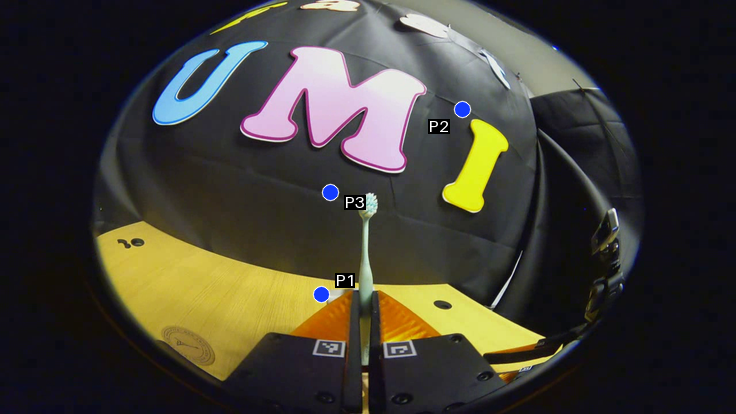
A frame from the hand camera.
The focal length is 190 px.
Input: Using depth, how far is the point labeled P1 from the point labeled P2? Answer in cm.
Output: 66.6
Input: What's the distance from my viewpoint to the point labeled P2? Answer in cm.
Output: 40.2
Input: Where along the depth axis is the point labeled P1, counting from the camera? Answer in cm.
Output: 36.8
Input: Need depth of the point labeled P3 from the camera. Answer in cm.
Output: 37.7
